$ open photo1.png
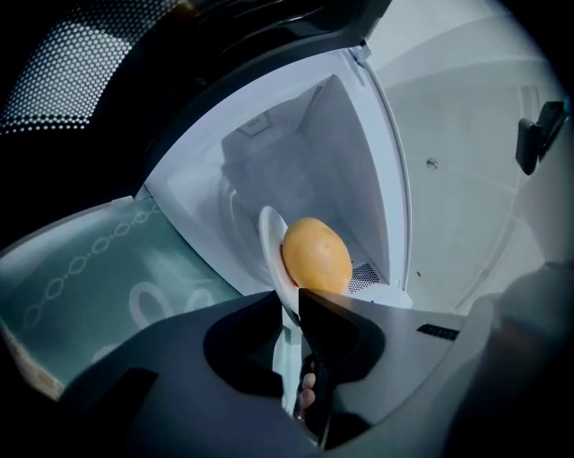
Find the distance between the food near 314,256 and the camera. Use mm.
110 mm
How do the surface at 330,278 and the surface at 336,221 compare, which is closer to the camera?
the surface at 330,278
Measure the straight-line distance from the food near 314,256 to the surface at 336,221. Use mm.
336 mm
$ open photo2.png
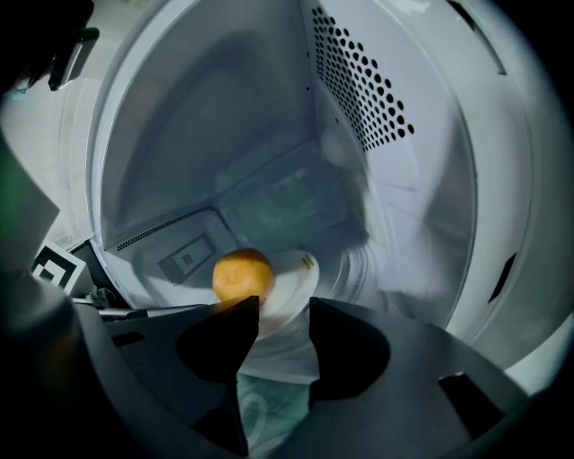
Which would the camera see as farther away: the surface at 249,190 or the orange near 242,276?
the surface at 249,190
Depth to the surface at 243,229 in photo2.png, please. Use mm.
354 mm
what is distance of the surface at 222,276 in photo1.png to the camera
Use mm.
164 mm
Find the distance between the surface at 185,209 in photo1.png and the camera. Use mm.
124 mm
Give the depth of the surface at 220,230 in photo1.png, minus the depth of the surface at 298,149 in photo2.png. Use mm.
-98 mm
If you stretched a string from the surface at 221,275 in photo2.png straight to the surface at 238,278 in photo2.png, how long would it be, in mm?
20 mm
